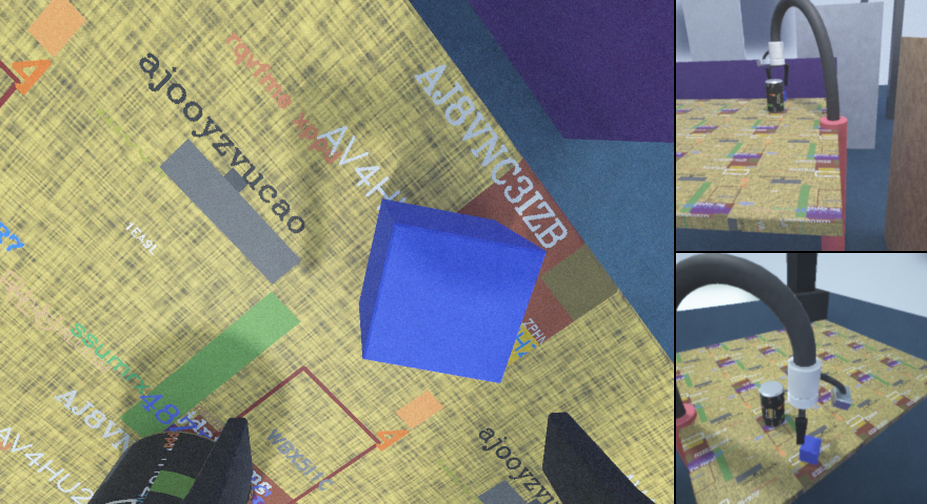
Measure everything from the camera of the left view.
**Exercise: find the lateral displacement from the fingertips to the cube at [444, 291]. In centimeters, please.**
right by 1.6 centimeters

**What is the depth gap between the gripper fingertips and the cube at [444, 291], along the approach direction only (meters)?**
approx. 0.027 meters

